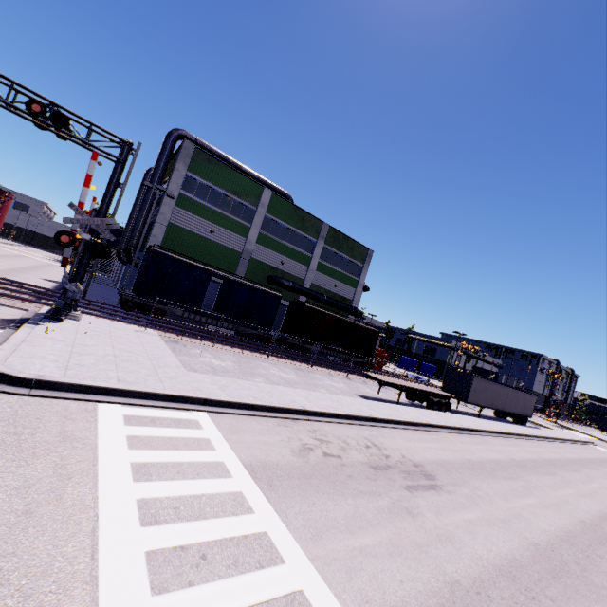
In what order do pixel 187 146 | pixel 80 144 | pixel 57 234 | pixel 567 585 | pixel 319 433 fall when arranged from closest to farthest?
pixel 567 585 → pixel 319 433 → pixel 57 234 → pixel 80 144 → pixel 187 146

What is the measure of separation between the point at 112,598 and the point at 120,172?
55.1 feet

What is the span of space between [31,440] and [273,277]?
2671 centimetres

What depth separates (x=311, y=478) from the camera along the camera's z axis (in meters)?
7.19

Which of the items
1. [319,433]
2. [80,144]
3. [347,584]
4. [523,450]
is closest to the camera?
[347,584]

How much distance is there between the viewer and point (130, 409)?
25.5 feet

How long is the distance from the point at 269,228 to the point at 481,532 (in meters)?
28.8

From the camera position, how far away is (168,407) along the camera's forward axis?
27.9 feet

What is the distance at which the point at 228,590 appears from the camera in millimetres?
3768

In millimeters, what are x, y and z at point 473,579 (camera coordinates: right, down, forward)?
(3059, 4950, 5453)

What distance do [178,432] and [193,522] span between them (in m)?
3.01

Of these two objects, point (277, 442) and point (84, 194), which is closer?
point (277, 442)

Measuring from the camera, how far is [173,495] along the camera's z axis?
5.12 metres

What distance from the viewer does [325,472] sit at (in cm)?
771

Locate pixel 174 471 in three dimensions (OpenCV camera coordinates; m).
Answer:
(-2.45, 3.21, 5.79)

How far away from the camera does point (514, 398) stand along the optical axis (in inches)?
1297

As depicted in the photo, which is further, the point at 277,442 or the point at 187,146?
the point at 187,146

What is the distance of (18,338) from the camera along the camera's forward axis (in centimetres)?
946

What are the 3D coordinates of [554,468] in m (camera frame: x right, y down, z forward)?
(14.08, 9.23, 17.03)

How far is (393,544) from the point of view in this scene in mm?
5691

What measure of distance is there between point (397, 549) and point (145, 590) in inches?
170

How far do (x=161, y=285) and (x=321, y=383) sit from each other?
13356mm

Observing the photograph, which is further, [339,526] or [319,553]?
[339,526]
